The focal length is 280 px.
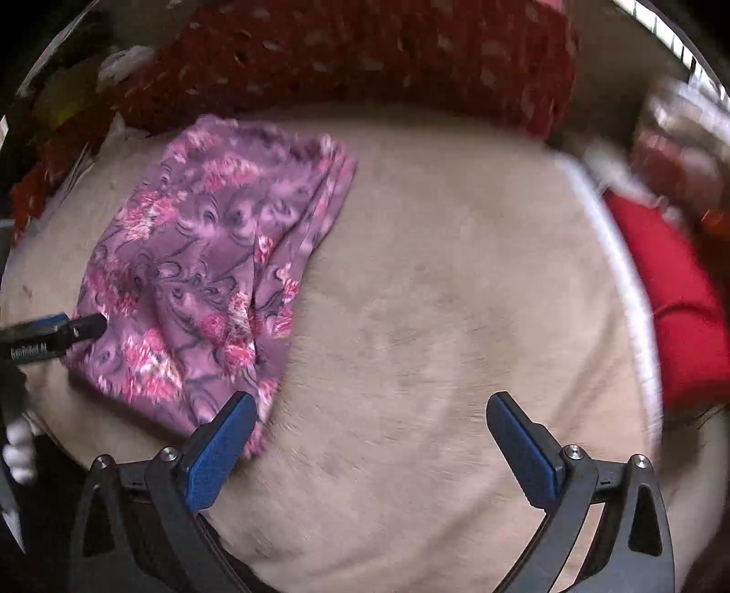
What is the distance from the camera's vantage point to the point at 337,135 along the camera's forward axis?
0.29 m

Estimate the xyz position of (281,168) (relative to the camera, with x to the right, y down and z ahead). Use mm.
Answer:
(-85, -138, 245)

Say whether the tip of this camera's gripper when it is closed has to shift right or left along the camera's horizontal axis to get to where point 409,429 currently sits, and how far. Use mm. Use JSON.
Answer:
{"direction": "right", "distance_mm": 22}

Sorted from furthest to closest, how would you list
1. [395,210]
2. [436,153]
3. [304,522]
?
[436,153]
[395,210]
[304,522]

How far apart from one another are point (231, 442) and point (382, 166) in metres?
0.27

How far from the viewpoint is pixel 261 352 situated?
0.529 feet

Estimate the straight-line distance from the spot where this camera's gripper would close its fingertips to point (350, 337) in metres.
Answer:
0.05

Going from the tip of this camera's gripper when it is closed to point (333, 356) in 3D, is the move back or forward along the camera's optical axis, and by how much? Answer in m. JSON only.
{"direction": "forward", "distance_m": 0.036}

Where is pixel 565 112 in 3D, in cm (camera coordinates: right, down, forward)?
(36.0, -35.8, 32.1)

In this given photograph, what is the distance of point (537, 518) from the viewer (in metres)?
0.12

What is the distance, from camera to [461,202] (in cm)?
23.7

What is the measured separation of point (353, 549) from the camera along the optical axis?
0.11 meters

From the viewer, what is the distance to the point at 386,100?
0.40 metres

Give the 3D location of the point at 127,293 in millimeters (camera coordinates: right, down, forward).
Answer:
(-198, -12, 170)

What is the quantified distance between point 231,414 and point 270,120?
0.40 meters

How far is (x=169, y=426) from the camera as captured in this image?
12.8 cm

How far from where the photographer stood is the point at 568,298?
192 millimetres

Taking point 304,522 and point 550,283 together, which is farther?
point 550,283

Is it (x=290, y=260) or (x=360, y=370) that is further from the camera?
(x=290, y=260)

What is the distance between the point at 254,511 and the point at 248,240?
0.18m

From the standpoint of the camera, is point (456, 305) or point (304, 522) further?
point (456, 305)

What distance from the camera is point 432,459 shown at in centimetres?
13.8

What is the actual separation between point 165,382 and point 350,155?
26.6 cm

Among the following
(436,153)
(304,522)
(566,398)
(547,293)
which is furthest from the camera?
(436,153)

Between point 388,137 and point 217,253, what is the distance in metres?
0.24

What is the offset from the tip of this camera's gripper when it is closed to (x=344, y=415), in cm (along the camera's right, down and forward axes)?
(-1.4, 2.3, 2.0)

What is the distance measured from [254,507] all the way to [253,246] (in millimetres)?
171
